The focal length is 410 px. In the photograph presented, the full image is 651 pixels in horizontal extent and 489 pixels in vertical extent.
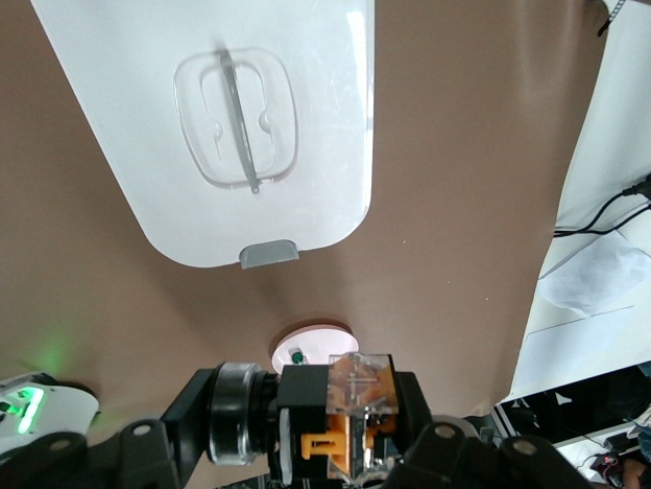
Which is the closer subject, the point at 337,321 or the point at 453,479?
the point at 453,479

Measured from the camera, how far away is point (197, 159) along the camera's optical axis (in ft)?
1.188

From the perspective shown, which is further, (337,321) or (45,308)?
(337,321)

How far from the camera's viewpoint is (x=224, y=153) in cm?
36.4

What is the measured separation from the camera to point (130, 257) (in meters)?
0.608

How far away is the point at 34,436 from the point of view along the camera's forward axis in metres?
0.766

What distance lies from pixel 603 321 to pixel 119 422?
1.222m

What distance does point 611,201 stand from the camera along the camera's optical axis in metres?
0.742

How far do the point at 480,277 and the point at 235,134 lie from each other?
0.622 m

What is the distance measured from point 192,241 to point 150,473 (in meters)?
0.350

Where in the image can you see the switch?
(297, 357)

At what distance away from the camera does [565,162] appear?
65.0 cm

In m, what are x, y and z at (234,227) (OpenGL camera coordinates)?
(-0.093, 0.018, -0.416)

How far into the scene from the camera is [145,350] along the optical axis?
0.757m

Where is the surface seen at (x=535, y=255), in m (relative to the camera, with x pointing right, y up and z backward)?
(0.419, -0.022, -0.797)

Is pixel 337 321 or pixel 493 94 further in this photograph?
pixel 337 321

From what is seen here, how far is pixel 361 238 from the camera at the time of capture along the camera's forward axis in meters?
0.676

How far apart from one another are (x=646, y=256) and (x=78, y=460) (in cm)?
109.6
